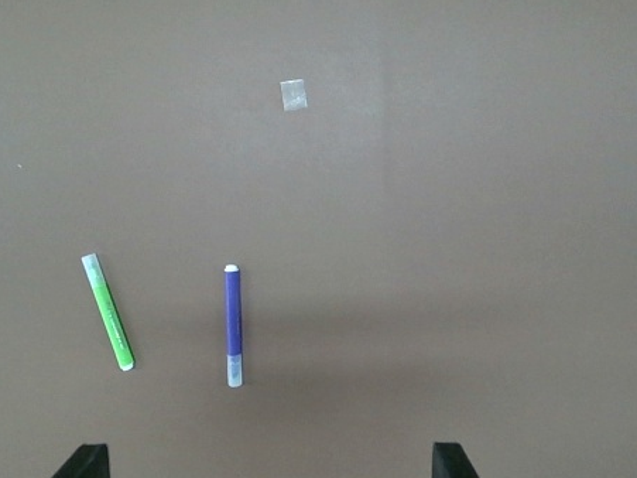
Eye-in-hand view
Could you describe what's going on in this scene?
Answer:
A green marker and a bluish-purple marker lie apart on a plain grey-brown surface. A small, pale, shiny square sits near the top, and dark gripper tips poke in from the bottom edge.
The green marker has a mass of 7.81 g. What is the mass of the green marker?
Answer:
The green marker has a mass of 7.81 g.
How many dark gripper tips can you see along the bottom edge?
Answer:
There are two dark gripper tips along the bottom edge.
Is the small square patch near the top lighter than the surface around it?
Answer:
Yes, it's lighter.
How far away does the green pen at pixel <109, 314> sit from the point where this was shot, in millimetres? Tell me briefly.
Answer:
Roughly 581 mm from the viewpoint.
